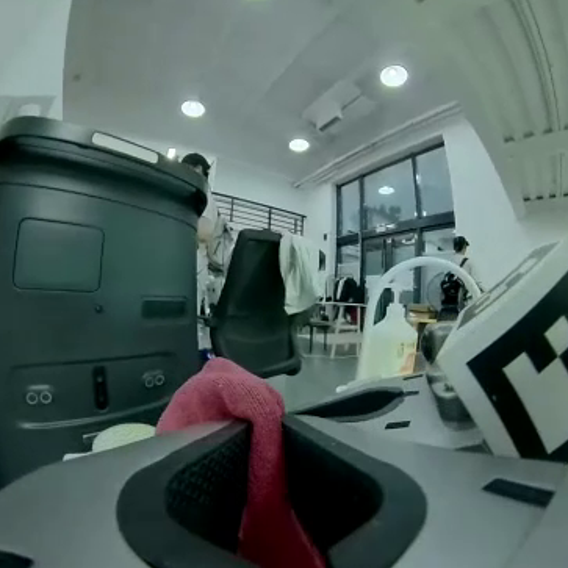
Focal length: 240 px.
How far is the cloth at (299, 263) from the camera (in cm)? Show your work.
Physical size ≈ 29.2 cm
Edge pixels: (296, 235), (304, 310)
Size in the image = √((304 − 296)² + (310 − 235)²) = 75 px
Depth = focal length × physical size ÷ size in the image = 240 × 29.2 ÷ 75 = 93.4 cm
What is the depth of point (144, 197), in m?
0.467
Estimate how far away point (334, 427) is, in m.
0.091
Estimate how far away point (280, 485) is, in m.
0.096
